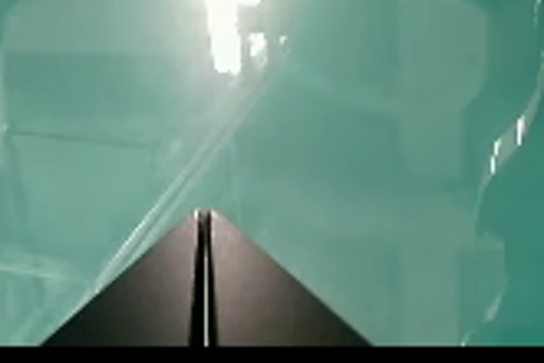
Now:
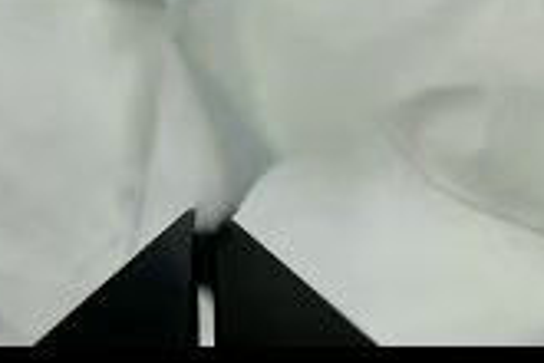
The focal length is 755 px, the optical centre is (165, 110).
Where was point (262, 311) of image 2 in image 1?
on the gripper
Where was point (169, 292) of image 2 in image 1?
on the gripper
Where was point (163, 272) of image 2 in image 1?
on the gripper
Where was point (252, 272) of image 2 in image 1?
on the gripper
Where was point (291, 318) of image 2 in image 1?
on the gripper
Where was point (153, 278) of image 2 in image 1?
on the gripper
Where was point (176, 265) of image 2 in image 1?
on the gripper
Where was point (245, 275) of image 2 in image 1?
on the gripper
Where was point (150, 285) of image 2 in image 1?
on the gripper
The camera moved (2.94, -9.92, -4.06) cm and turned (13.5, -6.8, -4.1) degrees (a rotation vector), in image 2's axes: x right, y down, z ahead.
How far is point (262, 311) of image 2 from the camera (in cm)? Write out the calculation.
Match in image 1: it moves with the camera, so can't triangulate
Estimated depth ≈ 11.6 cm
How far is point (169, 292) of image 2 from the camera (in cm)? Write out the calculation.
Match in image 1: it moves with the camera, so can't triangulate
Estimated depth ≈ 12.6 cm
